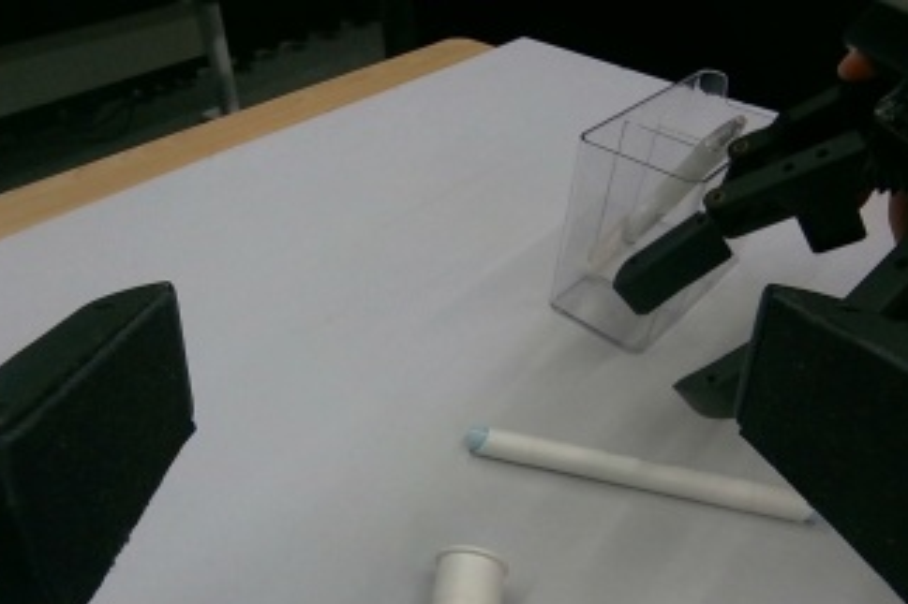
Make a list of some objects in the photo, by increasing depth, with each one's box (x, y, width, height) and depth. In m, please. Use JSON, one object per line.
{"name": "clear plastic pen holder", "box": [551, 70, 219, 281], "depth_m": 0.270}
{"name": "white marker", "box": [467, 427, 348, 96], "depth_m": 0.272}

